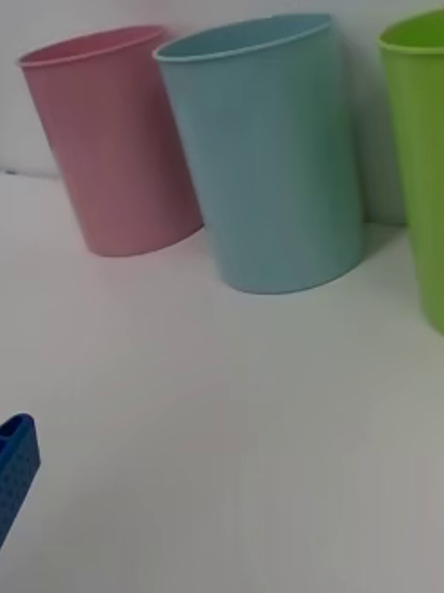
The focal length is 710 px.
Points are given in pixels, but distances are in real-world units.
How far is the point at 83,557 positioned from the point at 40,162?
0.750 m

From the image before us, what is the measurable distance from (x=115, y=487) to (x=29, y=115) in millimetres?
694

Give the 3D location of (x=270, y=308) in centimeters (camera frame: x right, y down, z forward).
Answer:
(4.3, 0.9, 61.9)

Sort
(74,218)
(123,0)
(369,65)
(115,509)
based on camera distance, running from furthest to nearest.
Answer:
1. (74,218)
2. (123,0)
3. (369,65)
4. (115,509)

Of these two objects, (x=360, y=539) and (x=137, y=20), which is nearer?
(x=360, y=539)

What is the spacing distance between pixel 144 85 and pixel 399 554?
48.3cm

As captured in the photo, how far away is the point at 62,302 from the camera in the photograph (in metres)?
0.720

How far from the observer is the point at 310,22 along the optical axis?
60.8cm

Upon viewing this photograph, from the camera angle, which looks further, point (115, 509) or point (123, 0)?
point (123, 0)

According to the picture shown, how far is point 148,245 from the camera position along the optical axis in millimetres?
775

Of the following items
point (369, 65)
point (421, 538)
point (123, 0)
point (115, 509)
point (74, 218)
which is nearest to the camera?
point (421, 538)

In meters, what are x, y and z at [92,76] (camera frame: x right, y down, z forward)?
(-0.121, -0.206, 0.658)

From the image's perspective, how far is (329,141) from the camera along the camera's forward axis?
0.574 meters

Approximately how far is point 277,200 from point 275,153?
1.65 inches

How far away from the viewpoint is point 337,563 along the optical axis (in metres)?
0.388

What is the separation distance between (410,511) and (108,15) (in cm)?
62.3

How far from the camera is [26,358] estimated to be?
2.112 feet

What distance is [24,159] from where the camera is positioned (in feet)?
3.575

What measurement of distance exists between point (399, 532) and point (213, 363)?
219mm

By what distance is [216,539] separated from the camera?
42.2 centimetres

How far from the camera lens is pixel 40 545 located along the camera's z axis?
0.453 m

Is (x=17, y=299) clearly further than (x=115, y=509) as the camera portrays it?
Yes

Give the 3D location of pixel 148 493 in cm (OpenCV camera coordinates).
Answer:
(-4.6, 12.3, 46.7)
